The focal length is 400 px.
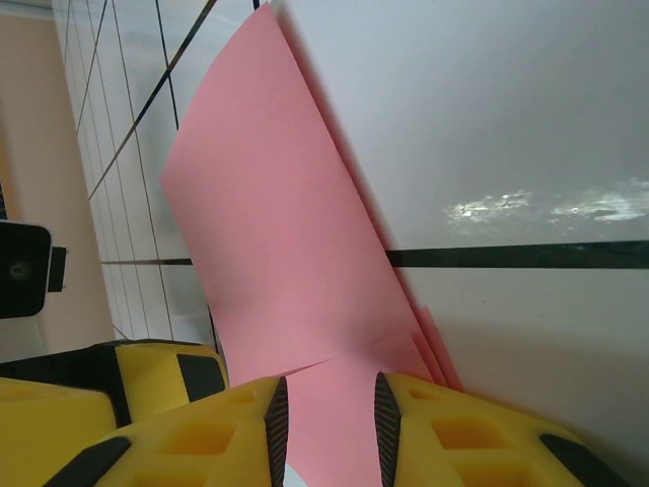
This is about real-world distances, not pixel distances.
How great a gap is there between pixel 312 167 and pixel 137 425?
0.07 m

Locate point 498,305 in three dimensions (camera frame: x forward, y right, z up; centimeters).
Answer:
(7.4, 3.2, -1.1)

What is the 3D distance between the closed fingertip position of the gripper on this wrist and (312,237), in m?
0.04

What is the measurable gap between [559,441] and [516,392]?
13 millimetres

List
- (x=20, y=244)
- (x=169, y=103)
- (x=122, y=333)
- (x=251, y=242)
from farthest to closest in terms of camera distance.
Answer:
1. (x=122, y=333)
2. (x=169, y=103)
3. (x=20, y=244)
4. (x=251, y=242)

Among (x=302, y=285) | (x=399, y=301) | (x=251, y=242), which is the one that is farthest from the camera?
(x=251, y=242)

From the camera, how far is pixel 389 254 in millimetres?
95

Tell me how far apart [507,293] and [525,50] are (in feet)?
0.13

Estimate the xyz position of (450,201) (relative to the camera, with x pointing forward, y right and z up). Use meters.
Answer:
(0.079, 0.025, 0.009)

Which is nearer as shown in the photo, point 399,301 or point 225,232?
point 399,301

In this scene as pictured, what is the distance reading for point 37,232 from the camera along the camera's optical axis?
0.590ft

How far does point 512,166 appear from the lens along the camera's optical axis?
0.07 m

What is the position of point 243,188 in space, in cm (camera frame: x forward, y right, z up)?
(14.8, -3.0, 2.2)

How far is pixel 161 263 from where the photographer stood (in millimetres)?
289

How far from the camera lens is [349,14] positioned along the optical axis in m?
0.09

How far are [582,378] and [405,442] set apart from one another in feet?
0.10

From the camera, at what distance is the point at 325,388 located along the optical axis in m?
0.12

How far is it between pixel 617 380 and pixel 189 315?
231 millimetres

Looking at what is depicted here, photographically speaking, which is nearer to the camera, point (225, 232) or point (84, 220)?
point (225, 232)

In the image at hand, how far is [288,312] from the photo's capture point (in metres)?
0.14

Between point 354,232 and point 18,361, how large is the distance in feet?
0.52

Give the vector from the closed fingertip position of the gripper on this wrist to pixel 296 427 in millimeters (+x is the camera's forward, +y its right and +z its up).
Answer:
(50, -12, -30)

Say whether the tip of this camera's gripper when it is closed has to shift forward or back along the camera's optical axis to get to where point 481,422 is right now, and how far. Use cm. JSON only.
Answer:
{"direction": "back", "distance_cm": 2.4}

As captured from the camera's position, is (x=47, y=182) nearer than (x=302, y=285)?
No

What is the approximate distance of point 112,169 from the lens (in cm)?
40.1

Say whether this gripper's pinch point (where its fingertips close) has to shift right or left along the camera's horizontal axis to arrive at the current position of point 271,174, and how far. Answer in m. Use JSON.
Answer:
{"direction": "left", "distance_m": 0.019}

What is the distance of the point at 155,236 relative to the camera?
290 millimetres
